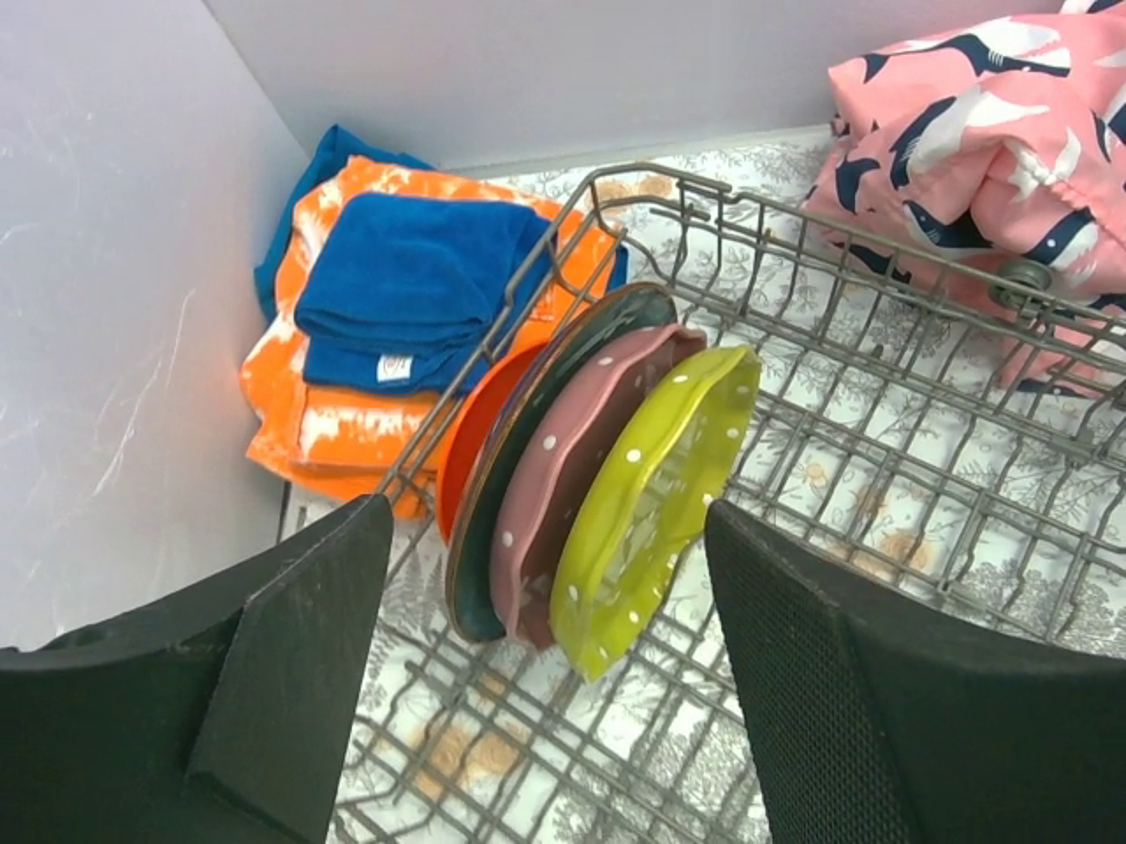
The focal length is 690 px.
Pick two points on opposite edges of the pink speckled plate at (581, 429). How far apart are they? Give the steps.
True size ≈ 15.6 cm
Opposite edges: (501, 619), (651, 327)
Size in the image = √((651 - 501)² + (619 - 327)²) = 328 px
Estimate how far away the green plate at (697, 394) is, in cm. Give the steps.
True size ≈ 16.2 cm
Opposite edges: (568, 656), (732, 346)
Size in the image = √((732 - 568)² + (656 - 346)²) = 351 px
Depth = focal length · true size / size in the image = 690 · 16.2 / 351 = 31.8 cm
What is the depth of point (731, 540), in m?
0.128
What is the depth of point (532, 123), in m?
0.584
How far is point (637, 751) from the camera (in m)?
0.412
